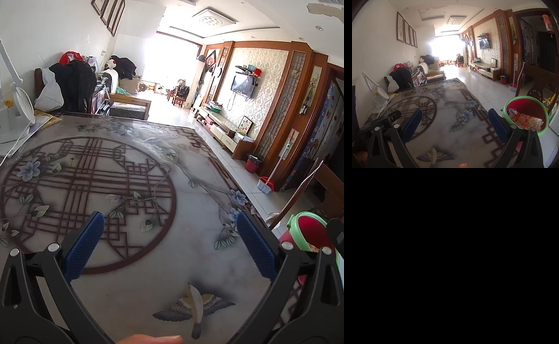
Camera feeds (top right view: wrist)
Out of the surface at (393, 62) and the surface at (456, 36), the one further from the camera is the surface at (456, 36).
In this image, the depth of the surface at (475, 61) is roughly 3890 millimeters.
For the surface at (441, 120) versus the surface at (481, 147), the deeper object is the surface at (441, 120).
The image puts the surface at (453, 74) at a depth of 3821 millimeters.
